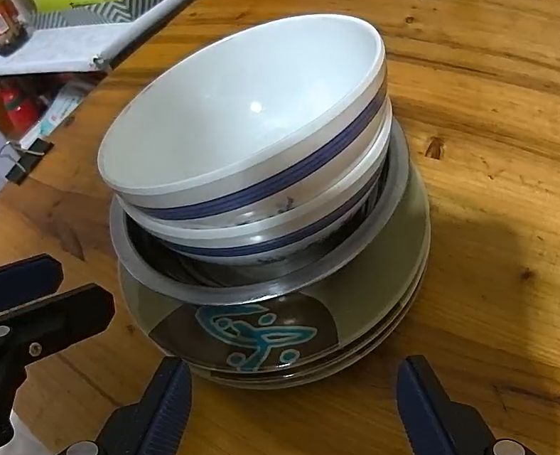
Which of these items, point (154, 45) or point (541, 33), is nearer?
point (541, 33)

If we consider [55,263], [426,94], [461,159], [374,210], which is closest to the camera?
[374,210]

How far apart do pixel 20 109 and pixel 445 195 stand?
1.030 m

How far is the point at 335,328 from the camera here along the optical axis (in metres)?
0.159

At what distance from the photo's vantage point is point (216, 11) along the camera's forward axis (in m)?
0.446

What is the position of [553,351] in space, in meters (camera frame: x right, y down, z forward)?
(0.120, 0.053, 0.159)

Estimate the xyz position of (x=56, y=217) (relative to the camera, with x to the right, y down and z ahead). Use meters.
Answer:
(-0.168, -0.009, 0.297)

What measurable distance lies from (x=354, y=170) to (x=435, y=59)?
21.9 centimetres

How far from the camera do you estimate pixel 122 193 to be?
0.428ft

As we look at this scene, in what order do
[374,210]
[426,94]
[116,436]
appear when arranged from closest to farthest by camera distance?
[116,436], [374,210], [426,94]

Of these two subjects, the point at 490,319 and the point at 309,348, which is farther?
the point at 490,319

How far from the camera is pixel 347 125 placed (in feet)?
0.400

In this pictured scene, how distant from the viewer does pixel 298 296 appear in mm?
171

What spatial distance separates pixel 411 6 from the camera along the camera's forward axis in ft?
1.178

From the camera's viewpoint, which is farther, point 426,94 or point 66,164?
point 66,164

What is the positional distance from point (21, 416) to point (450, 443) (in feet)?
0.772

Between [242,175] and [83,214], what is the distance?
21.7cm

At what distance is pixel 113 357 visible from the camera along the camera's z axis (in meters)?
0.214

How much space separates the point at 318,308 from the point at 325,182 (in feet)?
0.188

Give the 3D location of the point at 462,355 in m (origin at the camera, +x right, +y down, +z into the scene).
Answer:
(0.079, 0.055, 0.171)

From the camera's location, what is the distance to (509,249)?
19.5cm

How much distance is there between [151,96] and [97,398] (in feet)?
0.502

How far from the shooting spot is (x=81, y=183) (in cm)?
31.3
